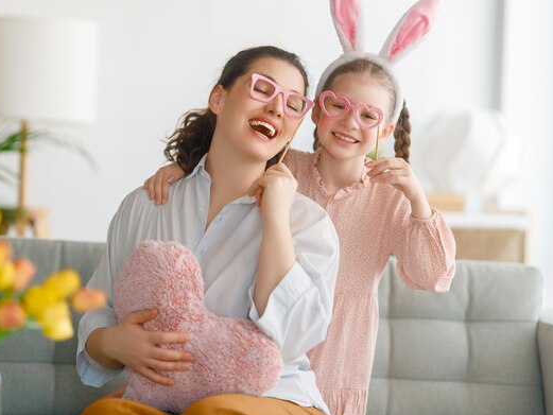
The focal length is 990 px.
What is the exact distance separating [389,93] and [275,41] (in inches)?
90.0

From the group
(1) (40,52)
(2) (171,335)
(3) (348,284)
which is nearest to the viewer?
(2) (171,335)

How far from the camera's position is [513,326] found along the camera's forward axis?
230 cm

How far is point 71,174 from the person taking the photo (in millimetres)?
4153

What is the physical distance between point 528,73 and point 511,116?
0.65 feet

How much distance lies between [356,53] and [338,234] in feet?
1.21

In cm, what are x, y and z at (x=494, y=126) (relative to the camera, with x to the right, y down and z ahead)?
(85, -31, 386)

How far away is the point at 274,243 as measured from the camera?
1.65 m

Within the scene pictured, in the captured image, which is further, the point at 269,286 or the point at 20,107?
the point at 20,107

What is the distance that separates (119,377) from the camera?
2186 mm

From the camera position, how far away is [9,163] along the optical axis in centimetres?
411

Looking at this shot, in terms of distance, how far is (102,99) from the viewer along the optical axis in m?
4.17

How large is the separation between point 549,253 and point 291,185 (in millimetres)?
2859

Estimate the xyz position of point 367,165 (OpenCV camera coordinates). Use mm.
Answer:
(180, -84, 1948)

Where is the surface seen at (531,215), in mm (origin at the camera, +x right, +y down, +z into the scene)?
(999, 33, 3887)

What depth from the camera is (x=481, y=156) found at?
385 cm

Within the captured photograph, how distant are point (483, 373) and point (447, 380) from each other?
3.3 inches

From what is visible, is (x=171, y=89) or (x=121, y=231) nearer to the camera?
(x=121, y=231)

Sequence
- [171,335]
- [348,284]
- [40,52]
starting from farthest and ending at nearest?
[40,52]
[348,284]
[171,335]

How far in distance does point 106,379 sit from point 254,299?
346 millimetres

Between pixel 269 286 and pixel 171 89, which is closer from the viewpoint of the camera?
pixel 269 286

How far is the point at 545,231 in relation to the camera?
4.37m

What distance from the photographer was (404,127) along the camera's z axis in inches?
83.9
